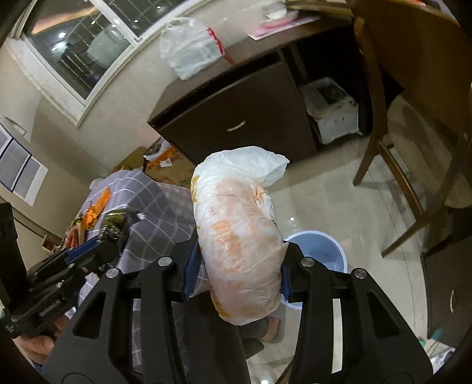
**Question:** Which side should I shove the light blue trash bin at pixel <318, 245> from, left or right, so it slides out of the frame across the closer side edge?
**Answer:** left

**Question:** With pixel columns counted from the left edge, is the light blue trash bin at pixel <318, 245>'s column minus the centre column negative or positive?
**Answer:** positive

